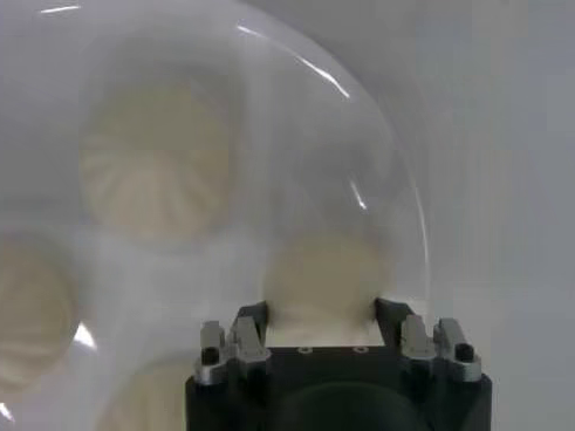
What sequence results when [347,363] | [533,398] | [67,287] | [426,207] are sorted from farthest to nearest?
[533,398] > [426,207] > [67,287] > [347,363]

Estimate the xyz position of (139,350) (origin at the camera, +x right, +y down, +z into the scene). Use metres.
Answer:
(-0.084, 0.077, 0.223)

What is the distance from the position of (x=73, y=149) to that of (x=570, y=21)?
1.188 ft

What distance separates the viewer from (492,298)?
0.937 ft

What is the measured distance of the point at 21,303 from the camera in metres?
0.200

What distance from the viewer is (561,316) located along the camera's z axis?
30.6 cm

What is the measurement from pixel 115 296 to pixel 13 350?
5.2cm

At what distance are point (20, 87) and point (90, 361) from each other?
5.77 inches

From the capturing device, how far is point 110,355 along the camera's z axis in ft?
0.720

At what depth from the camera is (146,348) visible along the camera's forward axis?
224 mm

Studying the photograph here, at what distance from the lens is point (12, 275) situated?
199mm

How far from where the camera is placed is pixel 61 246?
0.210 metres

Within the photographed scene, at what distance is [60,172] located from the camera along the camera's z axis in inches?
8.14

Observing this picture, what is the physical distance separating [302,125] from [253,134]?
2.9 cm

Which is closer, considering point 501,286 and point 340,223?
point 340,223

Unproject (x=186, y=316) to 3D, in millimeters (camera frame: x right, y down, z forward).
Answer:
(-59, 59, 228)

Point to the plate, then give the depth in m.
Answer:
[397, 199], 0.238 m

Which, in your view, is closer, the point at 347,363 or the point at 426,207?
the point at 347,363
